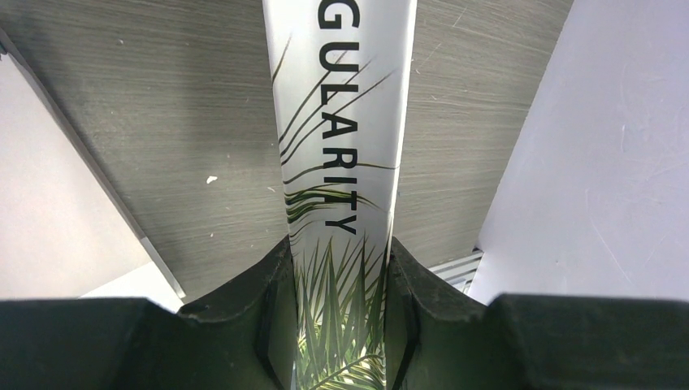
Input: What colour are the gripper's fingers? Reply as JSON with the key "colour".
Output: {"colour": "black"}
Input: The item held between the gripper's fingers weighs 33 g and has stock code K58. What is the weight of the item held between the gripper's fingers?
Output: 33 g
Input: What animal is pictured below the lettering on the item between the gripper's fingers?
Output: No animal; it shows long, thin leaves.
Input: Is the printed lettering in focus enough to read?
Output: Yes, the large printed letters are sharp enough to read clearly.
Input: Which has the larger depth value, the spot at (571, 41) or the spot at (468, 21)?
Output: the spot at (571, 41)
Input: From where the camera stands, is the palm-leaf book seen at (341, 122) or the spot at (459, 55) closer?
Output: the palm-leaf book seen at (341, 122)
